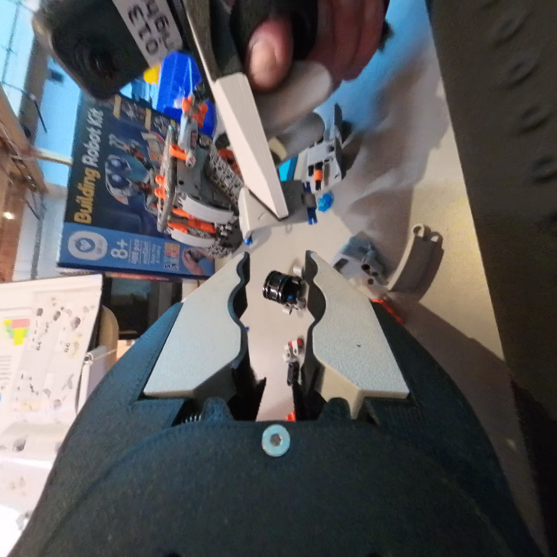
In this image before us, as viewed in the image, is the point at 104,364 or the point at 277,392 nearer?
the point at 277,392

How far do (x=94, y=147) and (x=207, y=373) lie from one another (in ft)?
1.54

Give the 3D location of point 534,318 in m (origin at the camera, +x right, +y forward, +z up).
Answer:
(0.097, 0.089, -0.015)

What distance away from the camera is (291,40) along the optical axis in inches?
4.15

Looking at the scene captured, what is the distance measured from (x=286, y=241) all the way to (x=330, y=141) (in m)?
0.10

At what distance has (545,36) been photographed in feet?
0.29

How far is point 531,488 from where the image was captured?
0.10 metres

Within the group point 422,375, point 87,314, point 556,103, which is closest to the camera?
point 422,375

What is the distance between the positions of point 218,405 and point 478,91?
16.7 centimetres

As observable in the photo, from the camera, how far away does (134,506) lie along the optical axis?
4.1 centimetres

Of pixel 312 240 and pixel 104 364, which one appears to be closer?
pixel 312 240

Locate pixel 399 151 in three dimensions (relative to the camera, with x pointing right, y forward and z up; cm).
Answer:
(8.1, 15.6, 8.5)

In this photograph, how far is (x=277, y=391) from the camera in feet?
0.83

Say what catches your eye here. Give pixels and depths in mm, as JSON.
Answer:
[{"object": "half-built grey-and-orange tracked model", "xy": [195, 193], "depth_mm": 248}, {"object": "small black plastic wheel hub", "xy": [278, 289], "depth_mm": 215}, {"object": "blue cardboard kit box", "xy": [114, 211], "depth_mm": 370}]

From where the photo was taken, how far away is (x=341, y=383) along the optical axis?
0.07 meters

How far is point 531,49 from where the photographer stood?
0.306ft

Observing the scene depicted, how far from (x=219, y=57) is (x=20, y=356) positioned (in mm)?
481

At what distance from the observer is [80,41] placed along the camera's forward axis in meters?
0.14
